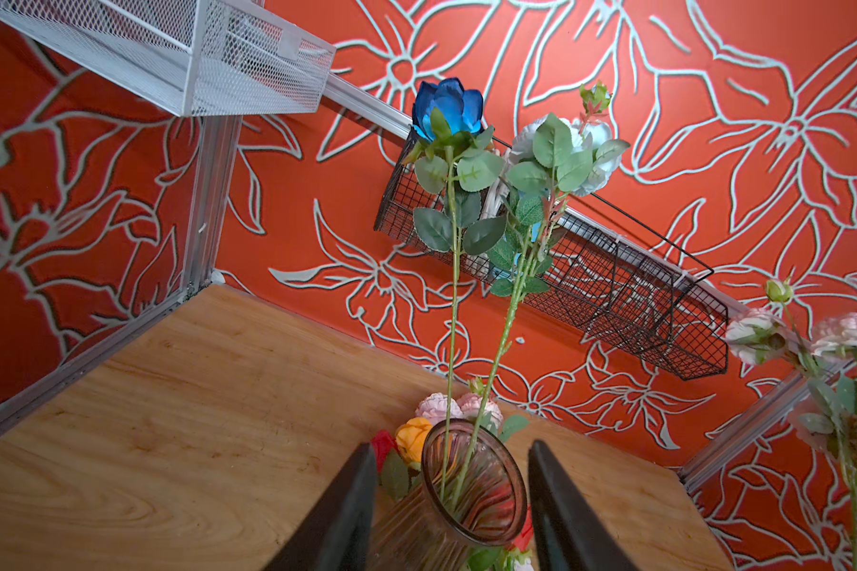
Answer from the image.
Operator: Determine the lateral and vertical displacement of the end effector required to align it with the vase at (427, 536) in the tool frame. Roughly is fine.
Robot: left by 16 millimeters / down by 210 millimeters
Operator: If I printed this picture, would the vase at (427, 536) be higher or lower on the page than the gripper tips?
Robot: lower
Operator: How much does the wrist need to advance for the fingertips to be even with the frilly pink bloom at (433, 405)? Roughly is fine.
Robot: ~308 millimeters
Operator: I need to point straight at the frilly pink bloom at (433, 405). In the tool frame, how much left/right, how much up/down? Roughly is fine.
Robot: left by 20 millimeters / down by 316 millimeters
